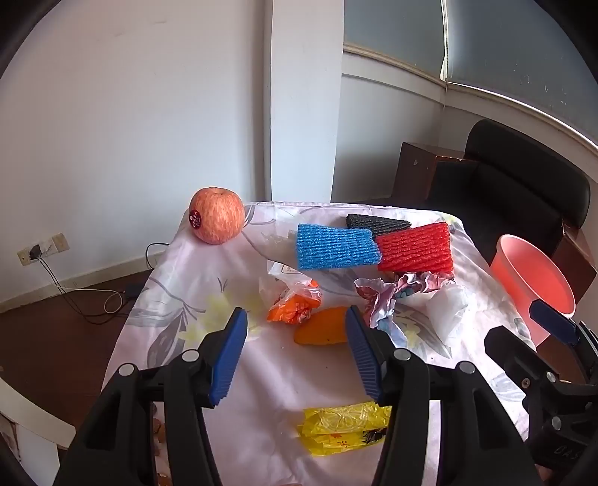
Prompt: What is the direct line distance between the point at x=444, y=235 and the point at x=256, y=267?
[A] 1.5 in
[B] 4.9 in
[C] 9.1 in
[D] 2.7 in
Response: [C] 9.1 in

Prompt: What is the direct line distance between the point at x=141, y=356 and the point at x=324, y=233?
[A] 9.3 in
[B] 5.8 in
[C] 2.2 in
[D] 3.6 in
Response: [A] 9.3 in

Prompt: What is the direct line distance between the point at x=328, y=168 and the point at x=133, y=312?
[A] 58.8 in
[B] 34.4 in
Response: [B] 34.4 in

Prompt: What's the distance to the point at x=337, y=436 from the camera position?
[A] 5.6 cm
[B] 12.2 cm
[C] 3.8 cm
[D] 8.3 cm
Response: [B] 12.2 cm

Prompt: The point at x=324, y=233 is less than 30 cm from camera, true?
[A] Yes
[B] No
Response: [A] Yes

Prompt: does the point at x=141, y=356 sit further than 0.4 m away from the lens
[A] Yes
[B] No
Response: [B] No

